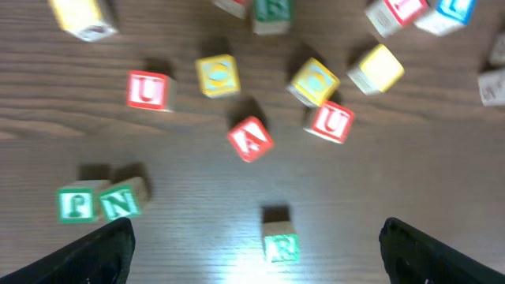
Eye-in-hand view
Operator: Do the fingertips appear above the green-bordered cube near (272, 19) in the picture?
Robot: No
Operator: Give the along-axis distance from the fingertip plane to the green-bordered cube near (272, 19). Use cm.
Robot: 16.8 cm
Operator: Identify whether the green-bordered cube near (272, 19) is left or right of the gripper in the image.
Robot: Right
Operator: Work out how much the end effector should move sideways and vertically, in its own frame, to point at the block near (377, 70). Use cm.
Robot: Right by 10.8 cm; up by 3.0 cm
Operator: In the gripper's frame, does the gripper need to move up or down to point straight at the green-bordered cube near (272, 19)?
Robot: Up
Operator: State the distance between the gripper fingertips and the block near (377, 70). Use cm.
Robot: 19.4 cm
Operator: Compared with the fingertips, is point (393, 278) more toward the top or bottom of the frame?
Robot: Bottom
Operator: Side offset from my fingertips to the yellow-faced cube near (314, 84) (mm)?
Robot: Right by 52 mm
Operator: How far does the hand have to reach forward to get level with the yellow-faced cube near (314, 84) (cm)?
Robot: 15.0 cm
